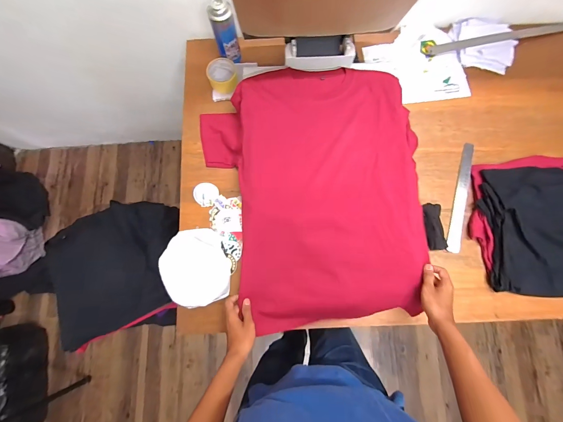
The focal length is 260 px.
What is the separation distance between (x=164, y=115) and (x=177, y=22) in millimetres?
565

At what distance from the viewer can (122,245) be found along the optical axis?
2.881 feet

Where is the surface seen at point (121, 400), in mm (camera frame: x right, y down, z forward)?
(-843, 1000, 1374)

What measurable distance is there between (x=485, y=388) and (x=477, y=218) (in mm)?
454

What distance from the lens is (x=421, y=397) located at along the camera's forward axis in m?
1.366

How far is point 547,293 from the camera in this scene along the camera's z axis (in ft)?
2.234

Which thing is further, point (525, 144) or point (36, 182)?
point (36, 182)

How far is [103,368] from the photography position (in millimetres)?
1396

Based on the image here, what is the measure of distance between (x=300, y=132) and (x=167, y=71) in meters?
1.477

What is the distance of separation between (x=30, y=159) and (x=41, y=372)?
1.280 m

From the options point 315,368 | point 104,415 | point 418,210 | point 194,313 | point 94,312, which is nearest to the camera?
point 315,368

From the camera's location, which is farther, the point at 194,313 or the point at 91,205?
the point at 91,205

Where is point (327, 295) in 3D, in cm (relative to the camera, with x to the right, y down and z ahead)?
(11.8, 21.7, 67.0)

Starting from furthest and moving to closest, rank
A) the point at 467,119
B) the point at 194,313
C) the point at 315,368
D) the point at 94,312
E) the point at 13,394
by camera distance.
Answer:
1. the point at 13,394
2. the point at 94,312
3. the point at 467,119
4. the point at 194,313
5. the point at 315,368

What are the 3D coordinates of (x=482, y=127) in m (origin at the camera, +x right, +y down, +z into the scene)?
(0.607, -0.251, 0.787)

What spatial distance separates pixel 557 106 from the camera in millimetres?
784

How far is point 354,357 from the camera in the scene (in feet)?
2.079

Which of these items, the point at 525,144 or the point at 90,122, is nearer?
the point at 525,144

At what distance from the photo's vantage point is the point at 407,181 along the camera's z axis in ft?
2.063

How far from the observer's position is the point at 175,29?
1593 millimetres

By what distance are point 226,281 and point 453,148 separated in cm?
74.1

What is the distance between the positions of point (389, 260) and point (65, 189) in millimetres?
1918

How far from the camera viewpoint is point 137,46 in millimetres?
1579
